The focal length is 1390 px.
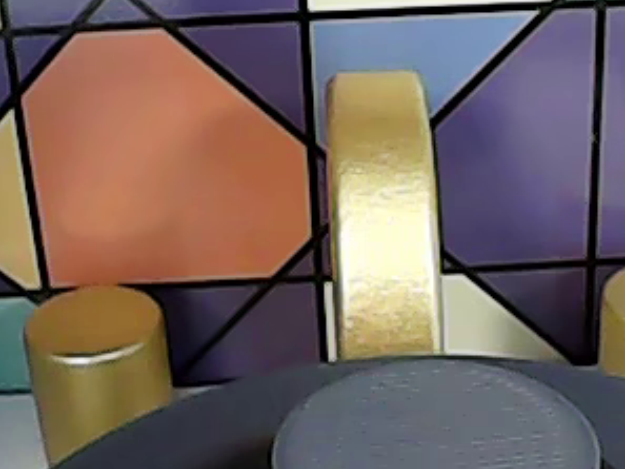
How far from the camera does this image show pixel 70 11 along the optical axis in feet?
0.855

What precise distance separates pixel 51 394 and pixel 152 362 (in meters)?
0.020

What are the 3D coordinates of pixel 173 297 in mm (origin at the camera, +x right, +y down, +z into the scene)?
(-29, 13, 289)

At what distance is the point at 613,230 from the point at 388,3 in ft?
0.229

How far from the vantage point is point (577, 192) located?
0.282 meters

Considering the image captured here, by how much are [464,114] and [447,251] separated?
0.031 m

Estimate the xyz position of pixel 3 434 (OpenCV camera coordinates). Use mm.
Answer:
(-65, 42, 289)

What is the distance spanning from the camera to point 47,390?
262 millimetres

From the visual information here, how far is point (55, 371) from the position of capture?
0.846 feet

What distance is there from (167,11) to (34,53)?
0.089ft

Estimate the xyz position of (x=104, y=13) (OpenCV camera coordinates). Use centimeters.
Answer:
(-3.9, -4.2, 26.1)

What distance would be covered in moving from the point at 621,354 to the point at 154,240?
0.317ft

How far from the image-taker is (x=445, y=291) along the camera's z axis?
29.2 cm

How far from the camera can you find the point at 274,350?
0.970 ft

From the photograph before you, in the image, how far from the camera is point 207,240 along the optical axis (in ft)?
0.932

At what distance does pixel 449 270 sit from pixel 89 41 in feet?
0.289

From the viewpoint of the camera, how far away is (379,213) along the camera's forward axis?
0.202 meters

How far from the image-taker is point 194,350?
0.967 feet
